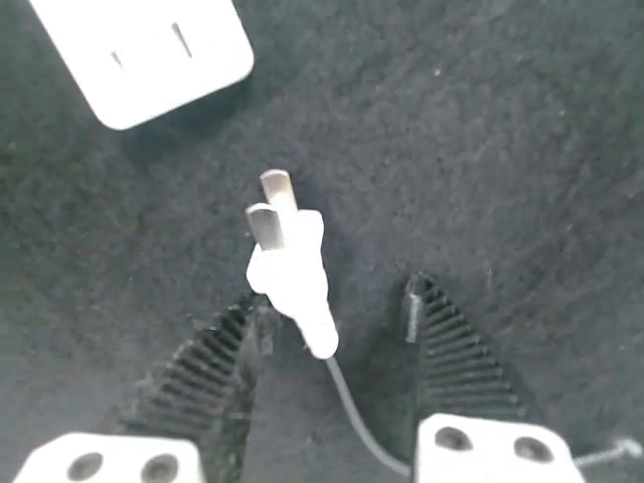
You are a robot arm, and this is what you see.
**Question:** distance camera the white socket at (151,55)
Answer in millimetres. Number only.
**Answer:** 91

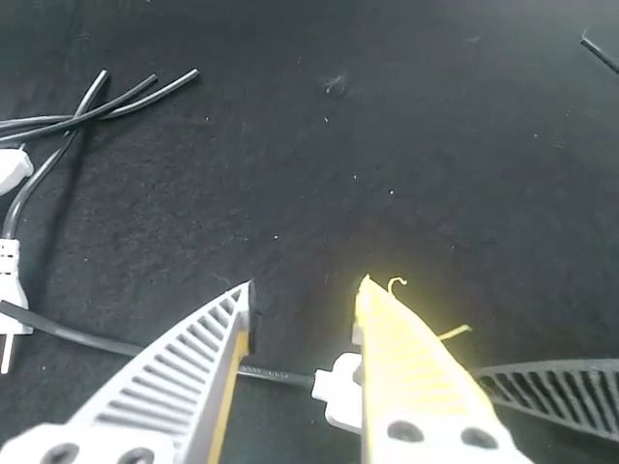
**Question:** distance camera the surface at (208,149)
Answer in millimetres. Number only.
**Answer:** 246

